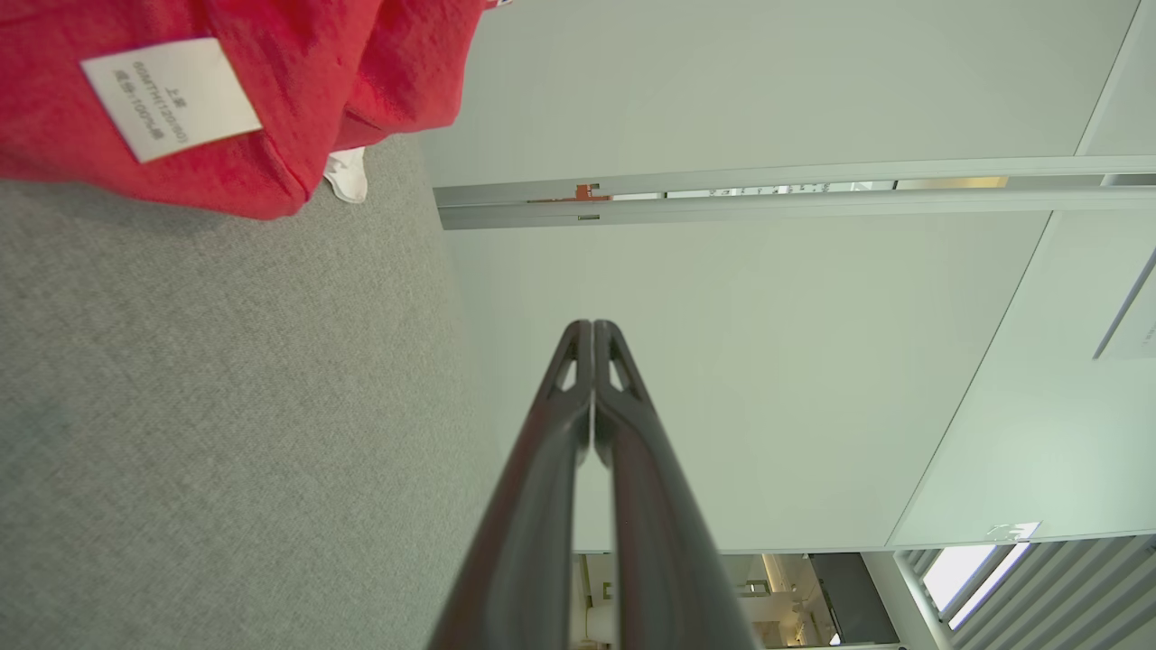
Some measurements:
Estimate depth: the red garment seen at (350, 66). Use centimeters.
13.8 centimetres
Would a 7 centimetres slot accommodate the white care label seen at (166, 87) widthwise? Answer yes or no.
yes
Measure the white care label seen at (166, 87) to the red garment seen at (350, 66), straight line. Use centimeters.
4.9 centimetres
